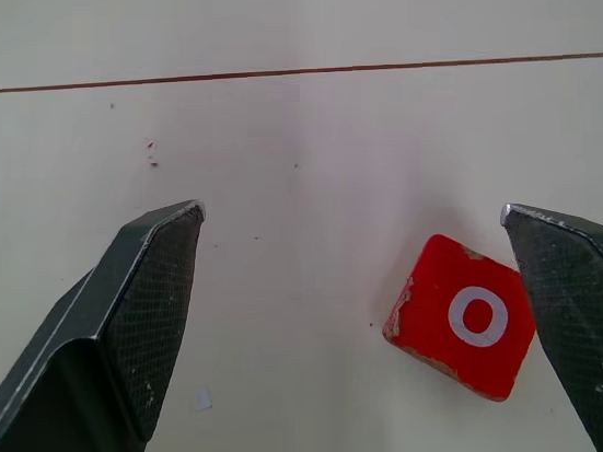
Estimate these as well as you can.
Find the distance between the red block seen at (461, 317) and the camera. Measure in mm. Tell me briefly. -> Roughly 101 mm.
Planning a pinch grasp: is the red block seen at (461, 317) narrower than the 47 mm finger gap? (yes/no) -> Yes.
